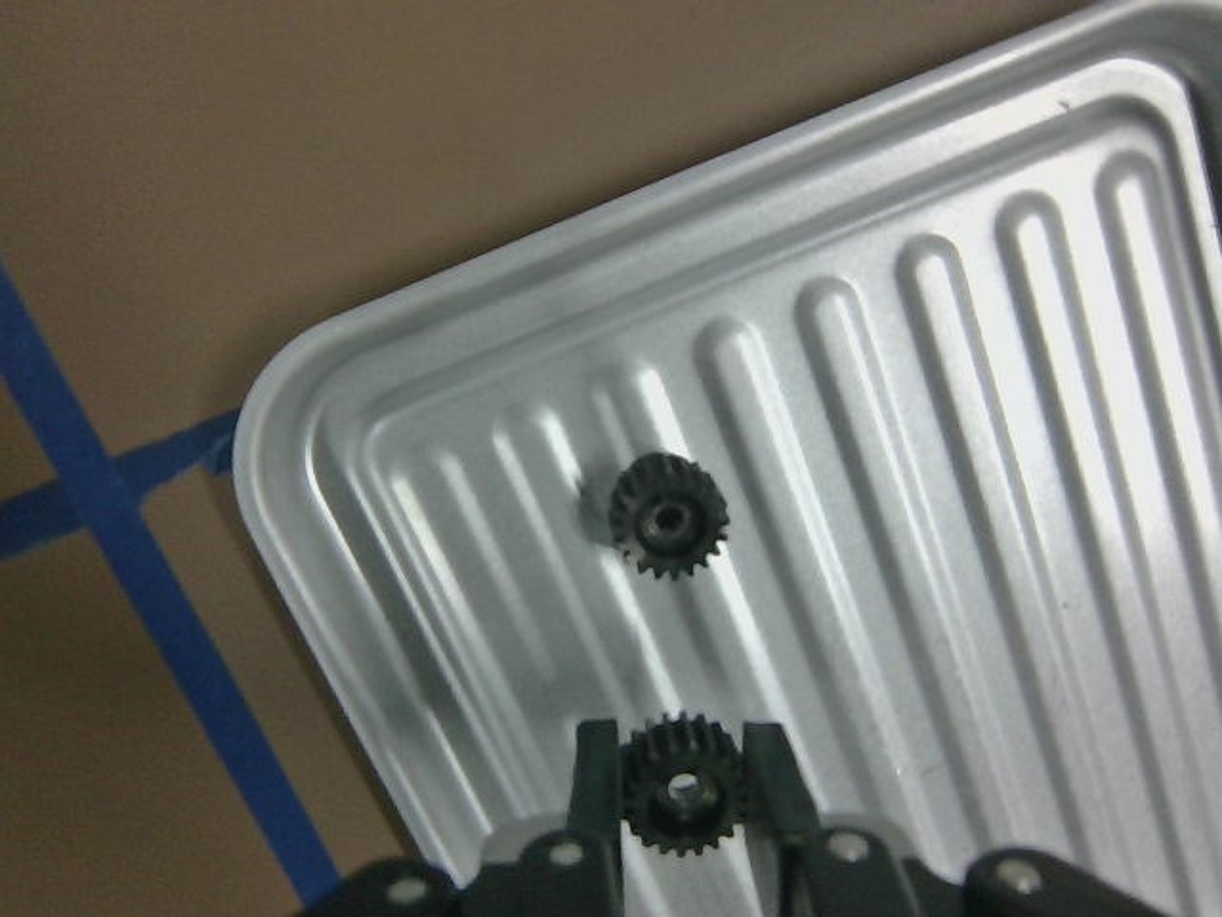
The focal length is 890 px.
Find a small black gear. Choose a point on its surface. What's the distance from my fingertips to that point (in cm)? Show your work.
Where the fingertips would meet: at (681, 780), depth ~ 16.0 cm
Small black gear: at (669, 516), depth ~ 16.3 cm
Ahead = object depth - fingertip depth = 16.3 - 16.0 = 0.3 cm
Right of the fingertips ~ -0.2 cm
Down from the fingertips ~ -4.8 cm
Total distance = sqrt(ahead**2 + right**2 + down**2) = sqrt(0.3**2 + (-0.2)**2 + (-4.8)**2) = 4.8 cm
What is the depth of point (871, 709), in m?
0.183
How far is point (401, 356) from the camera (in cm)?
15.7
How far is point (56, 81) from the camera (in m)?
0.144
